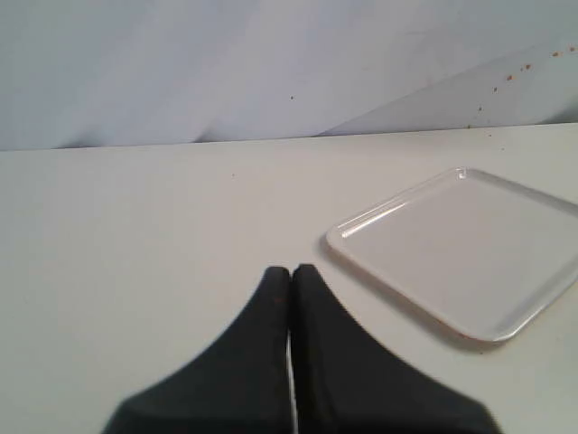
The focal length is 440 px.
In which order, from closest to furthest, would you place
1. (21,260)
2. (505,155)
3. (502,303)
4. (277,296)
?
(277,296) < (502,303) < (21,260) < (505,155)

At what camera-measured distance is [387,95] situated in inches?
26.01

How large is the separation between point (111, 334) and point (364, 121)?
47.3 centimetres

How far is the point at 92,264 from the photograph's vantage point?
43.5 cm

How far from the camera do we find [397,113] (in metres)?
0.677

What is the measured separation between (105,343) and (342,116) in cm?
46.4

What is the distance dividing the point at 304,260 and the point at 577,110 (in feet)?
1.744

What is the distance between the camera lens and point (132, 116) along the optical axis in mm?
670

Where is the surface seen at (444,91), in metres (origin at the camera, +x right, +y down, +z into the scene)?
(0.232, -0.155, 0.660)

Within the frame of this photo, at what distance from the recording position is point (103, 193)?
560mm

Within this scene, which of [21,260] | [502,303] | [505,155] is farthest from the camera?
[505,155]

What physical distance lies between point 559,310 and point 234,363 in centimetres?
36.7

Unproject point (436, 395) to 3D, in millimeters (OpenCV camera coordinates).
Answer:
(20, 27, 61)

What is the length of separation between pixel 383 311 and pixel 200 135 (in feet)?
1.426

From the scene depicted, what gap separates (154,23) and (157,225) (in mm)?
284

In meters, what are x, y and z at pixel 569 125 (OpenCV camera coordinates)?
(0.425, -0.108, 0.677)

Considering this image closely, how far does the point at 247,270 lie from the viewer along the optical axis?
1.358 ft

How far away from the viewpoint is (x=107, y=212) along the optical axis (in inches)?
20.46

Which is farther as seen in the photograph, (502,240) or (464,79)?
(464,79)

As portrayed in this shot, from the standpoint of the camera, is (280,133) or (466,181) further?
(280,133)

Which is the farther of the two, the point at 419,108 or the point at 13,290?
the point at 419,108

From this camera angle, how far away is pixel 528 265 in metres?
0.403

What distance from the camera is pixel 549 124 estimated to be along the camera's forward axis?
0.681 m
